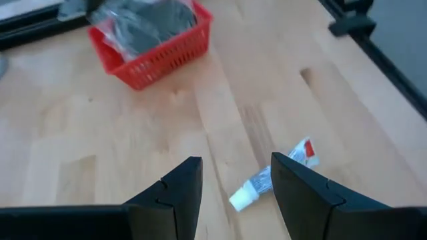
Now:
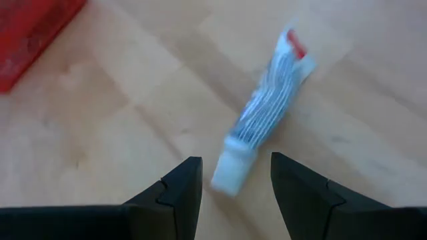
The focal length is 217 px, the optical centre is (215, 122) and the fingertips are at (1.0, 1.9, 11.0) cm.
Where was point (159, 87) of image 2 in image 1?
[223, 129]
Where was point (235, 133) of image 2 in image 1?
[252, 181]
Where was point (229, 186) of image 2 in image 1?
[237, 207]
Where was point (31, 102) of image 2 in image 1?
[149, 103]
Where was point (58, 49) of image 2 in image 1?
[175, 76]
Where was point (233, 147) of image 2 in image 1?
[249, 187]
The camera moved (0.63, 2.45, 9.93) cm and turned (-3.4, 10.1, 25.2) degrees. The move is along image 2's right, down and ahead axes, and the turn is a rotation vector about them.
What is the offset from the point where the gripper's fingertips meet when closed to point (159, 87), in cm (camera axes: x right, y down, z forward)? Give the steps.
Match in image 1: (223, 129)
Lens distortion: small
With the camera's turn undone = (223, 129) rotated by (3.4, -10.1, -25.2) degrees = (185, 121)
Shift in y = 121 - 87 = 34 px
Pixels from centre = 121 - 122 = -1 px
Depth = (focal length * move down - pixels from centre * move ahead) / shift = (217 * 2.45 - (-1) * 9.93) / 34 = (531.65 - (-9.93)) / 34 = 541.58 / 34 = 15.9 cm
Right of the camera = (x - centre x) * depth / focal length = (159 - 215) * 15.9 / 217 = -4.1 cm
Down from the camera = (y - centre y) * depth / focal length = (87 - 122) * 15.9 / 217 = -2.6 cm
From the fingertips = (right, down, depth) - fingertips = (-4.1, -2.6, 15.9) - (1.0, 1.9, 11.0) = (-5.1, -4.5, 4.9) cm
Between the fingers? no
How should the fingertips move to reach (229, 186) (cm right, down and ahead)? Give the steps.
Match in image 1: (237, 207)
Lens distortion: small
With the camera's turn undone = (237, 207) rotated by (3.4, -10.1, -25.2) degrees = (230, 183)
Shift in y = 183 - 186 = -3 px, too small to triangulate
Depth by eye: about 11.7 cm
Right of the camera = (x - centre x) * depth / focal length = (229 - 215) * 11.7 / 217 = 0.8 cm
Down from the camera = (y - centre y) * depth / focal length = (186 - 122) * 11.7 / 217 = 3.5 cm
From the fingertips = (right, down, depth) - fingertips = (0.8, 3.5, 11.7) - (1.0, 1.9, 11.0) = (-0.2, 1.6, 0.7) cm
Between the fingers? maybe
